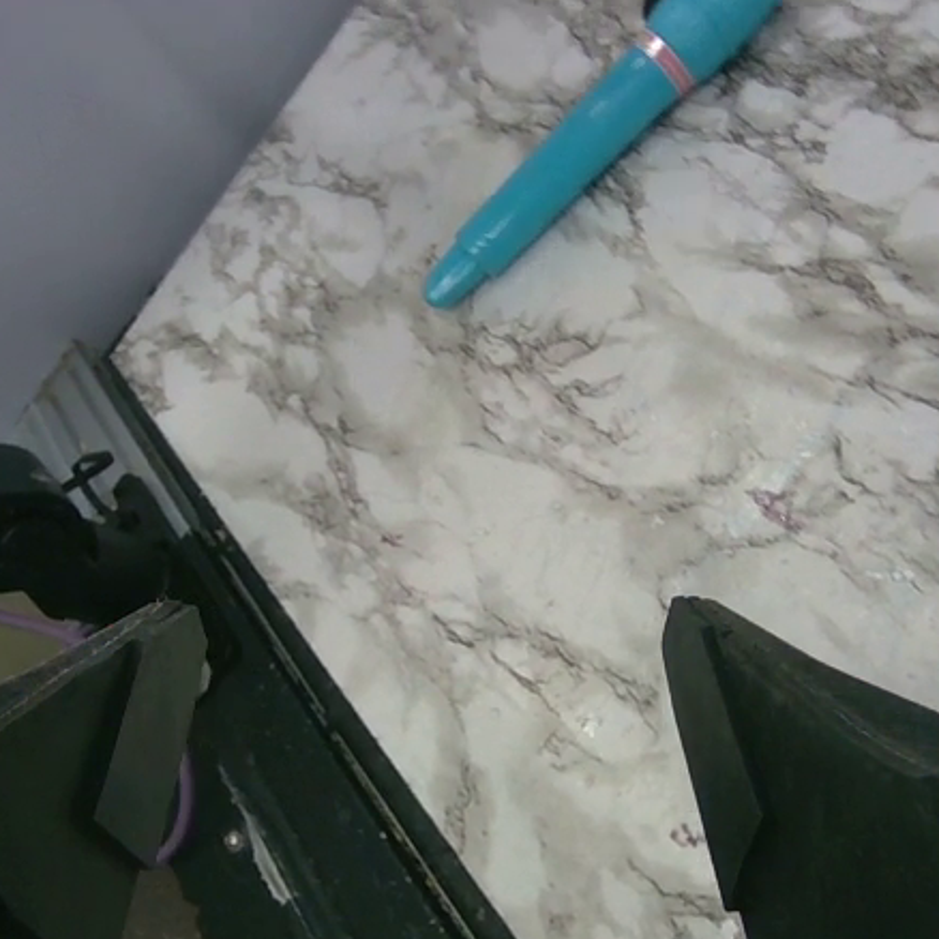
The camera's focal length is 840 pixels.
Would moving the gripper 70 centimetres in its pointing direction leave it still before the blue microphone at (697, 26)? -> no
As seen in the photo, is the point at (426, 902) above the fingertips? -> No.
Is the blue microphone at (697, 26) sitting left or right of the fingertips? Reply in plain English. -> Looks like right.
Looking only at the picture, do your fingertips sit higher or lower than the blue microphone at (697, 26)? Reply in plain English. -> The fingertips are lower in the picture.
